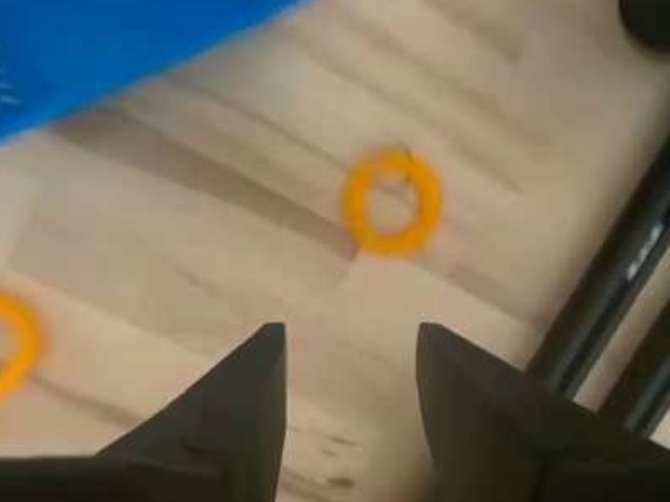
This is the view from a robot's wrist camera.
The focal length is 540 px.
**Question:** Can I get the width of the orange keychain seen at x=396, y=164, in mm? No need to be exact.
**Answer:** About 50 mm.

